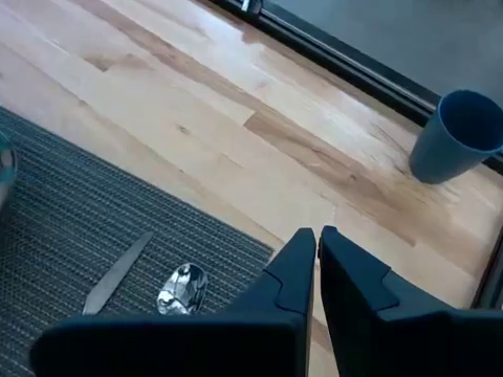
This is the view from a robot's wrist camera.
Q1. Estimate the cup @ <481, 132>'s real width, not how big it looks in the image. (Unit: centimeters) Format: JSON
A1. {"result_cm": 7.5}

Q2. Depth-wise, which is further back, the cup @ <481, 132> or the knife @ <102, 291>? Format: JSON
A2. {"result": "cup"}

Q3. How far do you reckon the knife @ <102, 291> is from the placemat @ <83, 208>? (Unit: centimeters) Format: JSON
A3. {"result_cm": 9.5}

